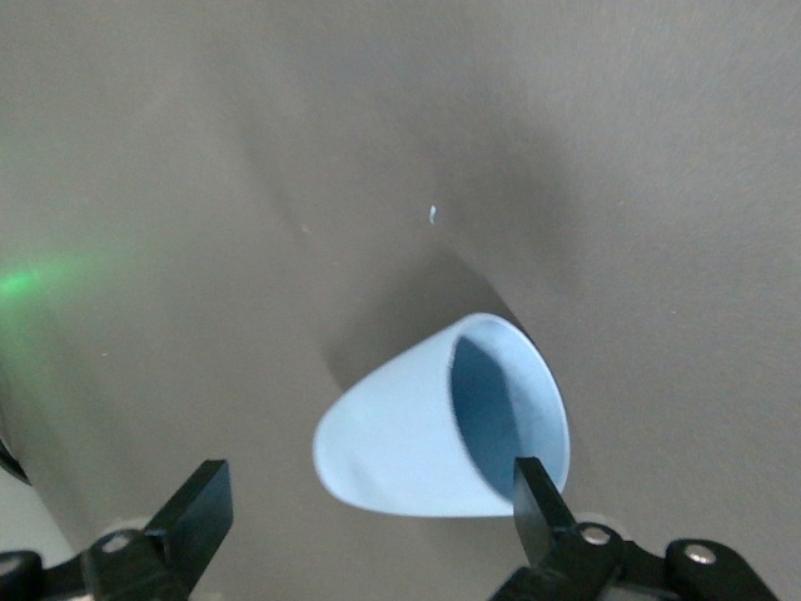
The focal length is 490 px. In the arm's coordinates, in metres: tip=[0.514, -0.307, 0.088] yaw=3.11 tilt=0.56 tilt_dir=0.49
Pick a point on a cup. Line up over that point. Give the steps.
Cup: at (423, 438)
Spot straight below the gripper: (410, 446)
Gap right in the image ≈ 0.006 m
Gap up in the image ≈ 0.006 m
Image right, in the arm's axes = (cos(yaw), sin(yaw)) = (cos(3.11), sin(3.11)) = (-1.000, 0.032)
Image up, in the arm's axes = (-sin(yaw), cos(yaw)) = (-0.032, -1.000)
Move = gap right * image right + gap up * image up = 0.006 * (-1.000, 0.032) + 0.006 * (-0.032, -1.000) = (-0.006, -0.006) m
New position = tip + move = (0.514, -0.307) + (-0.006, -0.006) = (0.508, -0.313) m
Length of the move = sqrt((-0.006)^2 + (-0.006)^2) = 0.008 m
Lined up before the move (within 0.02 m)? 0.008 < 0.02, so yes
